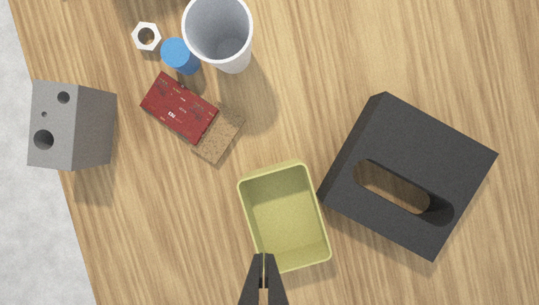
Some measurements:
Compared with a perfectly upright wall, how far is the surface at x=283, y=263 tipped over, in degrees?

0

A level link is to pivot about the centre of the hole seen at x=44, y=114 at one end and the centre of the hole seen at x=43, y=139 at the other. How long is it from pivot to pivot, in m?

0.03

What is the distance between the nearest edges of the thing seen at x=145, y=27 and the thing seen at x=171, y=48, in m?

0.02

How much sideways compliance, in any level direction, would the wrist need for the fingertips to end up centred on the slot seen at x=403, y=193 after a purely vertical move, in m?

0.15

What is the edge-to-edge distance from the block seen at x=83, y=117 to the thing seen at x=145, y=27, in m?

0.06

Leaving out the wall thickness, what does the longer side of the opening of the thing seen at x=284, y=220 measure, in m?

0.11

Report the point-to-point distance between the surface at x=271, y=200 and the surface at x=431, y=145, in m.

0.20

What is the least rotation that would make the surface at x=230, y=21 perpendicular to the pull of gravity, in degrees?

84

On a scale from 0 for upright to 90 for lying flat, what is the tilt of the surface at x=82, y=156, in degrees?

0

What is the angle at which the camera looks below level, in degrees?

86

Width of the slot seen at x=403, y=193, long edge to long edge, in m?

0.03

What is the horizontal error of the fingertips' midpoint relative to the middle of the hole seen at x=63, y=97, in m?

0.23

